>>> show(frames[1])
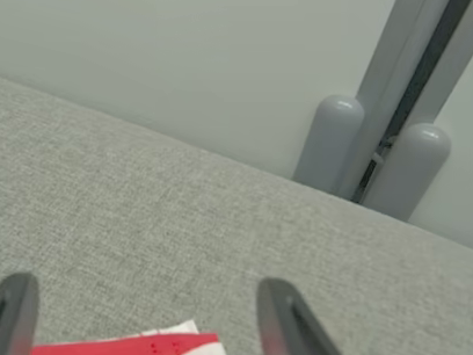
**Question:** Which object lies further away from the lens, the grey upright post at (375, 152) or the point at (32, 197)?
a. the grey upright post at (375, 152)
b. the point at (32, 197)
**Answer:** a.

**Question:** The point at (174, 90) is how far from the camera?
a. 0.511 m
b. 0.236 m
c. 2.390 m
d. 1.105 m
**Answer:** a.

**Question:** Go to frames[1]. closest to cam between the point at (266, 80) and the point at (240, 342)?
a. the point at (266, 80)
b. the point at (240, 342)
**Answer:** b.

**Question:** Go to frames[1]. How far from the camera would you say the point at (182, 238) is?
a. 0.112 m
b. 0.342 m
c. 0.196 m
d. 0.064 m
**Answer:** c.

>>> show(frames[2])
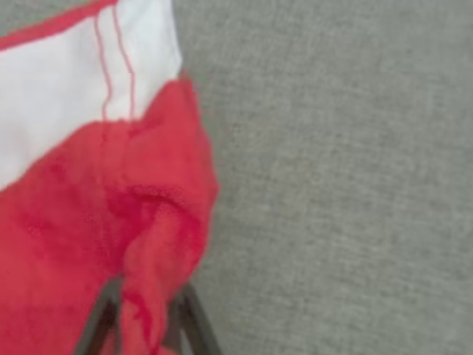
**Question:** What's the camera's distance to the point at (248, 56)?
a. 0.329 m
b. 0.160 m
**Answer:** b.

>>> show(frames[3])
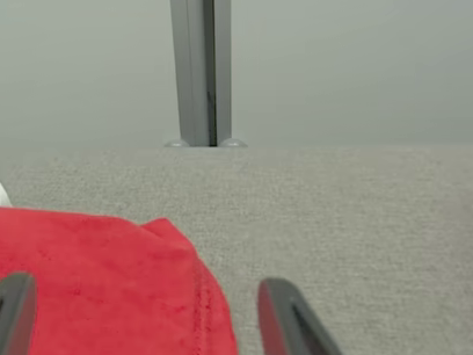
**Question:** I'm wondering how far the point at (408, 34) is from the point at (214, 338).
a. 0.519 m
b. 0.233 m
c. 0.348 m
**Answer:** a.

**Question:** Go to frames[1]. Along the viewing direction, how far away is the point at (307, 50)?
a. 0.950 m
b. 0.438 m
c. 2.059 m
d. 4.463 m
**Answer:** b.

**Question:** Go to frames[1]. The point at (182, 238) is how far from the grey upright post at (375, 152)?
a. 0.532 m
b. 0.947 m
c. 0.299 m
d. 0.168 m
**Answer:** c.

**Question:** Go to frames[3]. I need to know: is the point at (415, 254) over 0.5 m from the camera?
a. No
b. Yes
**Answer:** a.

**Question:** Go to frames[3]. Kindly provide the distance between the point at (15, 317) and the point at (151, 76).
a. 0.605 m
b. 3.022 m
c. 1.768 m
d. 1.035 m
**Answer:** a.

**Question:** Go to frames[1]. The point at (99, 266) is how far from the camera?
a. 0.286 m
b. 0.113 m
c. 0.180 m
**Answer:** c.

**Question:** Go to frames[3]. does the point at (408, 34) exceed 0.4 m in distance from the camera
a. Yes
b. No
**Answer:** a.

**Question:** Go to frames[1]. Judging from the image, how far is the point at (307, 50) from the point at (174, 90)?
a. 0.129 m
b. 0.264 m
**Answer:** a.

